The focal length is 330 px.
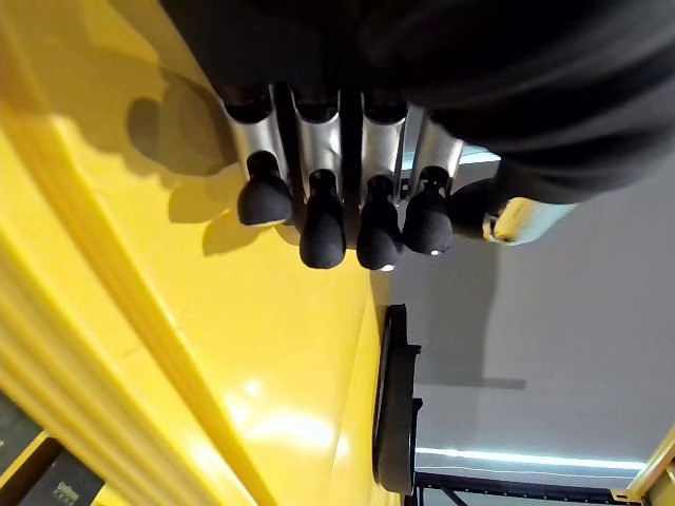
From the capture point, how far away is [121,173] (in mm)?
76

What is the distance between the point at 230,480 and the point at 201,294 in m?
0.070

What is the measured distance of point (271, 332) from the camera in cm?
14.8

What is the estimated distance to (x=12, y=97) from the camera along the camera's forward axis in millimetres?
57

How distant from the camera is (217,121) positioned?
0.110m

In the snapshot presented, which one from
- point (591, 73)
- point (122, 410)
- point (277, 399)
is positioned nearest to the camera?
point (591, 73)

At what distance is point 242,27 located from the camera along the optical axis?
6.2cm

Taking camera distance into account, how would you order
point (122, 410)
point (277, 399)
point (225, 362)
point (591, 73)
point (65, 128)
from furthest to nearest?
point (277, 399) → point (225, 362) → point (122, 410) → point (65, 128) → point (591, 73)

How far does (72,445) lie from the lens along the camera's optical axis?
9.2cm

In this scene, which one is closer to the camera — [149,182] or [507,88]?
[507,88]

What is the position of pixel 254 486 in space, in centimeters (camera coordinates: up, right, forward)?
(-8.2, -3.5, 12.7)

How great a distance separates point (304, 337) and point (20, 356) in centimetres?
12.3

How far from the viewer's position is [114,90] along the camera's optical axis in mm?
74

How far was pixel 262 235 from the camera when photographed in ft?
0.463

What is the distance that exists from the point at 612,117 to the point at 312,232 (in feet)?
0.239

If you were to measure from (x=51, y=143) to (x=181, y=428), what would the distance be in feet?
0.260

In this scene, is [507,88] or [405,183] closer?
[507,88]

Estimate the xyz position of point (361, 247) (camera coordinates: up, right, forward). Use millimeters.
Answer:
(9, 5, 107)

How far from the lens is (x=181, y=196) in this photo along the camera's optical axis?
0.094 meters

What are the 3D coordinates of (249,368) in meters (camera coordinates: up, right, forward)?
(-0.036, -0.037, 0.126)

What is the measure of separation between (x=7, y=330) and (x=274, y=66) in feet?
0.261

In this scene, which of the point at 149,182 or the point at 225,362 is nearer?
the point at 149,182

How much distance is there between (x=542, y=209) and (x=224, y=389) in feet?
0.353
